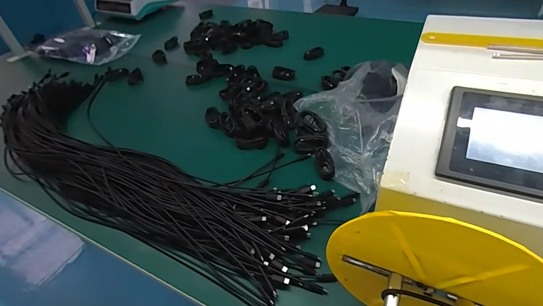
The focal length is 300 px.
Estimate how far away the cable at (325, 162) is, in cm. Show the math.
Edges: (318, 148), (330, 180)
Physical size ≈ 7.1 cm
Apparent size = sqrt((330 - 318)^2 + (180 - 148)^2) = 34 px
Depth = focal length * physical size / apparent size = 300 * 7.1 / 34 = 62.6 cm
